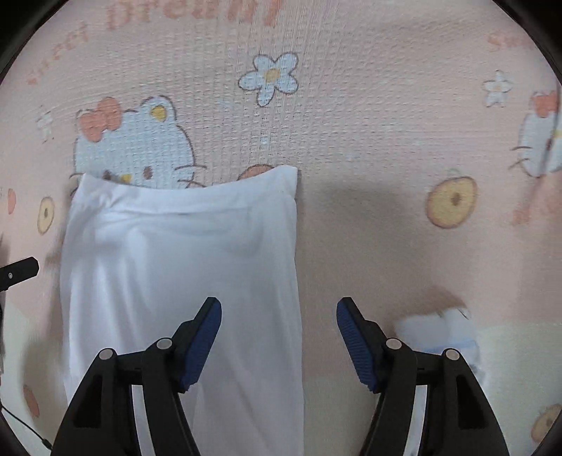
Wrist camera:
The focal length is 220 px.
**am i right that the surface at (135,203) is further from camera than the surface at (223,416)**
yes

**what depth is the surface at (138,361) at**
around 0.06m

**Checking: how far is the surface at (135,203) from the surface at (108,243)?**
around 0.06m

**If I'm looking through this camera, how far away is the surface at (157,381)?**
around 0.05m

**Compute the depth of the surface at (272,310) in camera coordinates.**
around 0.18m

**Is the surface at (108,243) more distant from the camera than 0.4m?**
no

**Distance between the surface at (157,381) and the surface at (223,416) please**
around 0.15m

